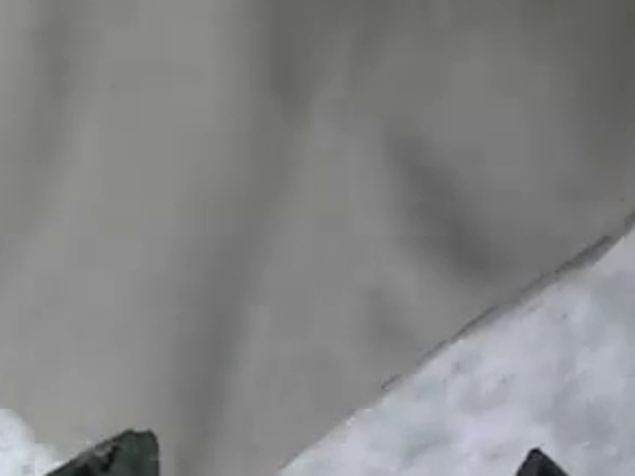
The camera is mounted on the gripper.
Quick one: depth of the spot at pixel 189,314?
I'd estimate 0.210 meters.
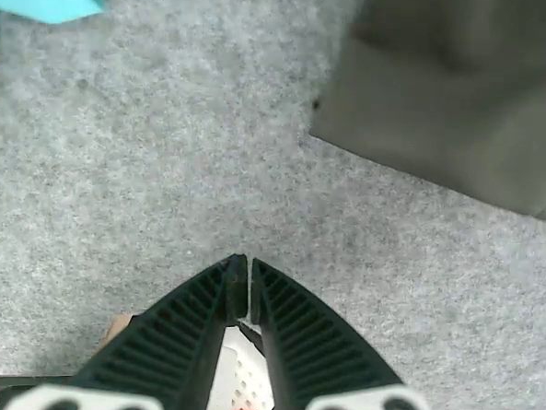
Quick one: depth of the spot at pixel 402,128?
I'd estimate 0.173 meters.
